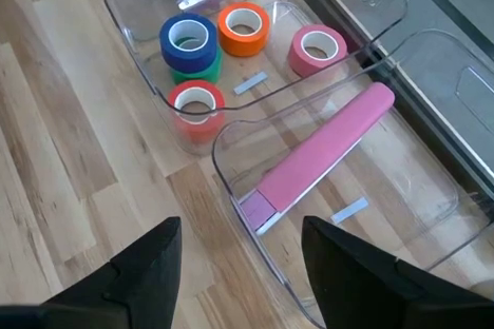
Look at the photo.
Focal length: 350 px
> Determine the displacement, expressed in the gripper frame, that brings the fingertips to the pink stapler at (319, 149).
3.2in right, then 1.2in down, then 7.5in forward.
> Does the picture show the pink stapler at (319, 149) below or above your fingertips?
Above.
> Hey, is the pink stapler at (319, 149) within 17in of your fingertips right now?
Yes.
